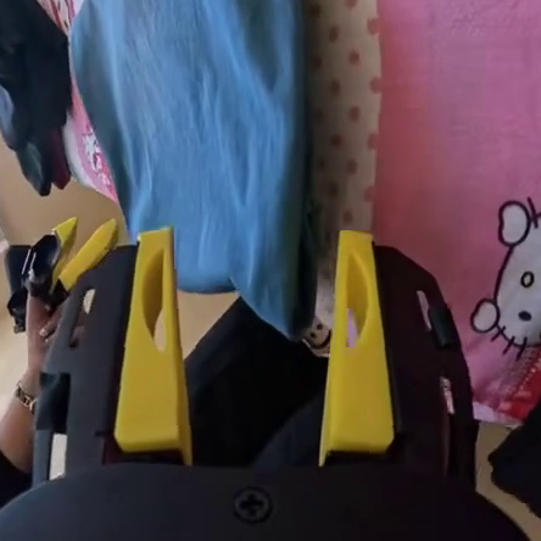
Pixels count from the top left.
Of the spot at <466, 140> and the spot at <511, 44>, the camera is closer to the spot at <511, 44>.
A string stretched from the spot at <511, 44> to the spot at <40, 6> would measure 0.71 m.
A string stretched from the spot at <39, 167> to the spot at <330, 174> would measure 0.73 m.
From where the picture was taken, the spot at <330, 174> is about 0.18 m away.
Going straight from the spot at <466, 140> to the spot at <200, 516> covers 0.14 m.
The camera sees the spot at <39, 167> at a depth of 0.63 m.
